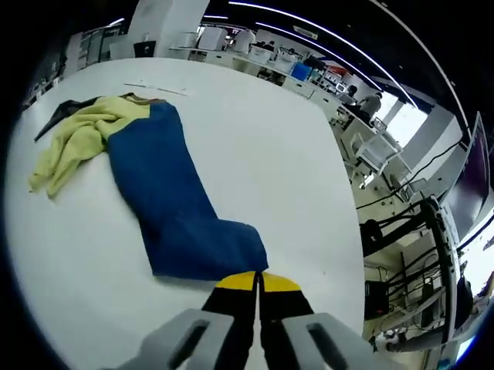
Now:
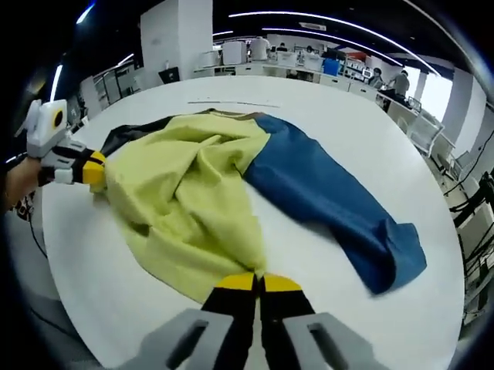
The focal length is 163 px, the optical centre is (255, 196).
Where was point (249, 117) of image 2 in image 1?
[148, 103]
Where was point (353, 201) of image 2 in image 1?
[171, 185]
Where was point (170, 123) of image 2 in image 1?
[94, 103]
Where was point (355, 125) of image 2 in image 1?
[260, 119]
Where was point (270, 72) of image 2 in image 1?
[240, 66]
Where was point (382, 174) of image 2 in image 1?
[243, 167]
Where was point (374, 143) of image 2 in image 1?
[267, 138]
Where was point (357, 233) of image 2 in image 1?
[144, 212]
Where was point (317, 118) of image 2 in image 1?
[216, 108]
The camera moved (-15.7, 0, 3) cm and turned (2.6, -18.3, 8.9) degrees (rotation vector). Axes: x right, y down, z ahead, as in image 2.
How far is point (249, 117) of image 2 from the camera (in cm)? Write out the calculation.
Same point in image 1: (148, 103)
Lens distortion: too large to triangulate
Estimated depth ≈ 29.7 cm
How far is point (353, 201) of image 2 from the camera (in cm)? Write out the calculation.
Same point in image 1: (171, 185)
Lens distortion: too large to triangulate
Estimated depth ≈ 16.8 cm
